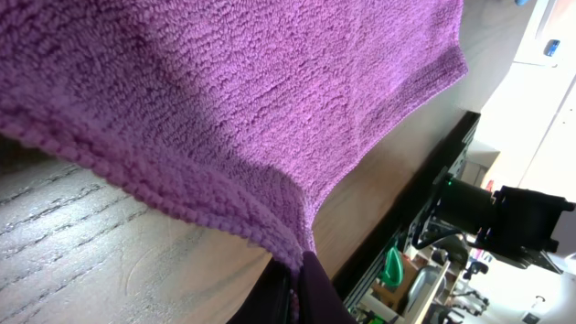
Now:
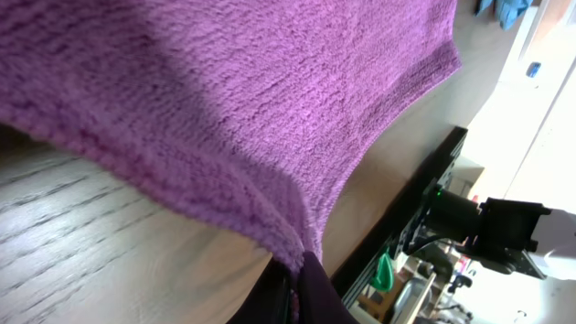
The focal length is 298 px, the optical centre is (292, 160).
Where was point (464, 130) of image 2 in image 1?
[477, 115]
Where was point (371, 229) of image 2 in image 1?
[378, 222]
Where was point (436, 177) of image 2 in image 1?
[447, 165]
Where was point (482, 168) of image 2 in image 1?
[497, 152]
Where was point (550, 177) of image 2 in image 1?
[570, 159]
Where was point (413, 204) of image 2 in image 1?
[422, 195]
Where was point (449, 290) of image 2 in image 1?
[464, 277]
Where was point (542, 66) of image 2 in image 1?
[561, 43]
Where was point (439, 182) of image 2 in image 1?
[450, 171]
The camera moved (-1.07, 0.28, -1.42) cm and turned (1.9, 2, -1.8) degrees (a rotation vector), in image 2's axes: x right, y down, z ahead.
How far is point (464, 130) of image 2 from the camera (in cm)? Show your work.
In image 1: (477, 115)
Lens distortion: small
Without the rotation = (477, 115) rotated by (-1.9, -2, 1.8) degrees = (463, 131)
Parallax in x = 463 - 464 = -1 px, too small to triangulate
Depth by eye: about 54.9 cm
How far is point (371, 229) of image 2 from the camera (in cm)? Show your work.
In image 1: (378, 222)
Lens distortion: small
Without the rotation = (378, 222) rotated by (-1.9, -2, 1.8) degrees = (365, 234)
Parallax in x = 365 - 371 = -6 px, too small to triangulate
Depth by eye: about 36.1 cm
